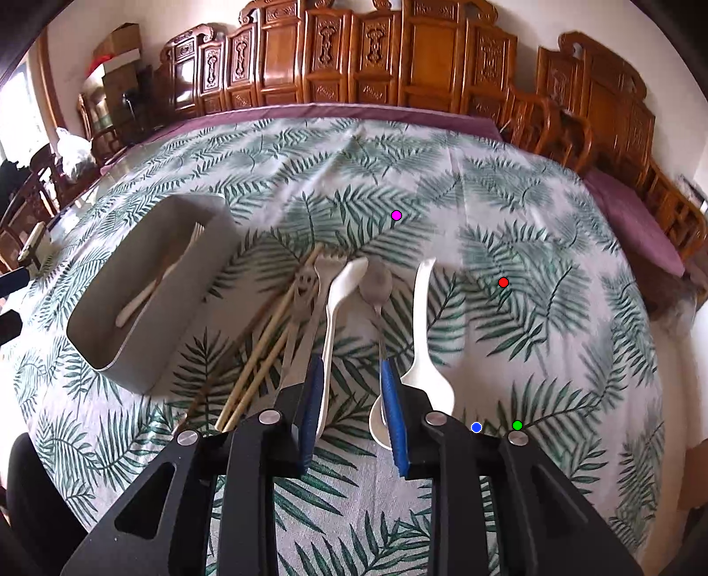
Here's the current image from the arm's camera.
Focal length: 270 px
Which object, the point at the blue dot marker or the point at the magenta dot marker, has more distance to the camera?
the point at the magenta dot marker
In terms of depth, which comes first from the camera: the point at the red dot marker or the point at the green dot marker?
the point at the green dot marker
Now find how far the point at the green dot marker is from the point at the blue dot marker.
3.5 cm
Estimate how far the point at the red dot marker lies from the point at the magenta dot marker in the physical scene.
13.8 cm
